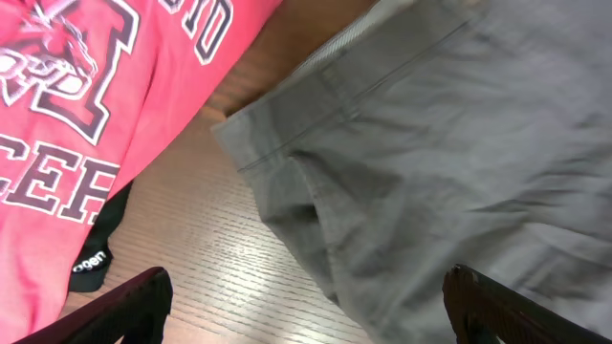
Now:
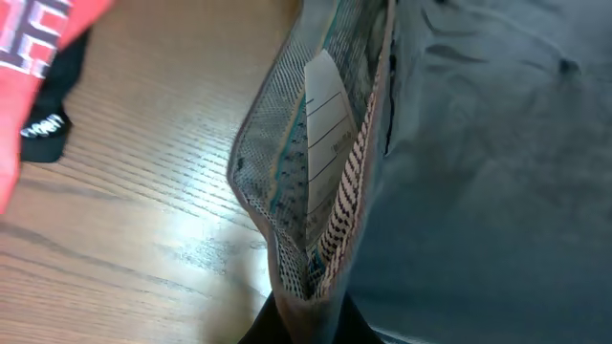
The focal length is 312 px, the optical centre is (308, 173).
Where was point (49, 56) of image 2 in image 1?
[100, 208]
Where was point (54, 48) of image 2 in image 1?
[104, 200]
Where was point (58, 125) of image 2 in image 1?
[101, 259]
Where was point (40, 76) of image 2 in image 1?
[91, 223]
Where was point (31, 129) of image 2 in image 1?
[80, 265]
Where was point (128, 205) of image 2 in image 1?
hidden
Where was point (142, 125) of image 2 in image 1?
[170, 253]
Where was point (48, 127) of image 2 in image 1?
[93, 261]
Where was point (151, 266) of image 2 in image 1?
out of view
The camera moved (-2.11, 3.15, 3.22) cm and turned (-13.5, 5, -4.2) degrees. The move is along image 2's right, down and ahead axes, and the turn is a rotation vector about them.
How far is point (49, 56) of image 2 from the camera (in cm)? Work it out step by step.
Same point in image 1: (100, 208)
Lens distortion: small
With the camera's turn undone = (100, 208) rotated by (13.5, -5, 4.2) degrees = (57, 116)
Disparity in y = 116 - 56 = 60 px
Pixels from centre = 116 - 173 = -57 px
Depth = (focal length × move down - pixels from centre × move ahead) / disparity = (312 × 3.15 - (-57) × 3.22) / 60 = (982.8 - (-183.54)) / 60 = 1166.34 / 60 = 19.4 cm
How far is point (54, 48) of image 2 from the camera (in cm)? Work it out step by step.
Same point in image 1: (104, 200)
Lens distortion: small
With the camera's turn undone = (104, 200) rotated by (13.5, -5, 4.2) degrees = (61, 108)
Disparity in y = 108 - 48 = 60 px
Pixels from centre = 108 - 173 = -65 px
Depth = (focal length × move down - pixels from centre × move ahead) / disparity = (312 × 3.15 - (-65) × 3.22) / 60 = (982.8 - (-209.3)) / 60 = 1192.1 / 60 = 19.9 cm
